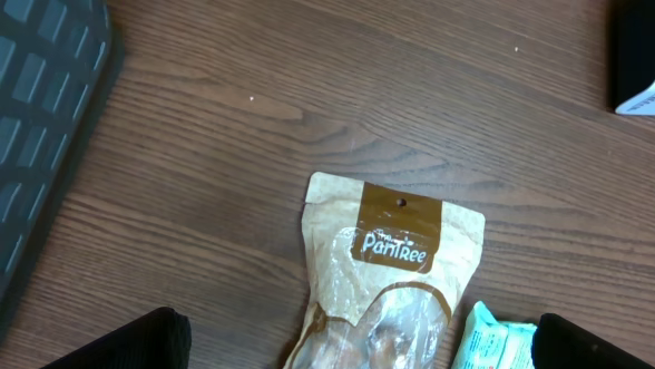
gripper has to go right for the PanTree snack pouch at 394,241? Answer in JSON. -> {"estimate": true}
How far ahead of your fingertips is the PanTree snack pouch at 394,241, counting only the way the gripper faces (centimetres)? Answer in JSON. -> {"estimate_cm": 17.1}
